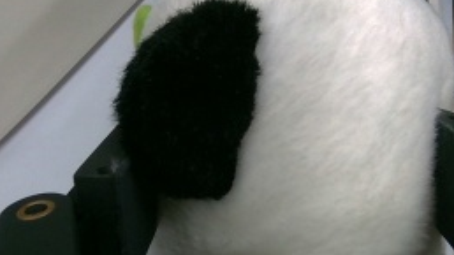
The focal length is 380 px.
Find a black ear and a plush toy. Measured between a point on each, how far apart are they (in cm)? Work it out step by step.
Black ear: at (187, 90), depth ~ 7.6 cm
Plush toy: at (289, 81), depth ~ 7.8 cm
Gap in the image plane ~ 2.0 cm
Depth gap = 7.8 - 7.6 = 0.2 cm
Straight-line distance = sqrt(gap in the image plane**2 + depth gap**2) = sqrt(2.0**2 + 0.2**2) = 2.0 cm
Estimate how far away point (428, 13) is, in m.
0.091
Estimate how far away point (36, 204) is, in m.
0.069
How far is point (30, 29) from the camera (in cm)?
22.0
